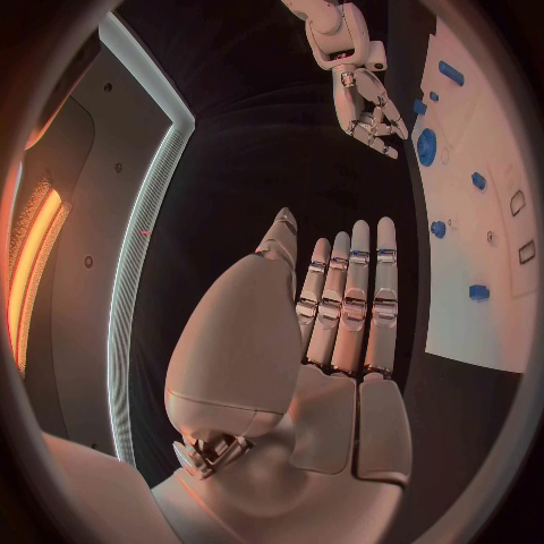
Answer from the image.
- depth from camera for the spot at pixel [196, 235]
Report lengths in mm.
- 819 mm.
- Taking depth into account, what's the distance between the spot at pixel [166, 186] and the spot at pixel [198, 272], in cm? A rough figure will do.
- 92 cm.
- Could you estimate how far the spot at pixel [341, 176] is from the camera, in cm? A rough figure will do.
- 60 cm.
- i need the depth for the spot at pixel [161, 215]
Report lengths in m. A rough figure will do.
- 1.03 m.
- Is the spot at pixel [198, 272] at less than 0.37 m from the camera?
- No.
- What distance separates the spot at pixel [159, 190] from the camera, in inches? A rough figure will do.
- 42 in.
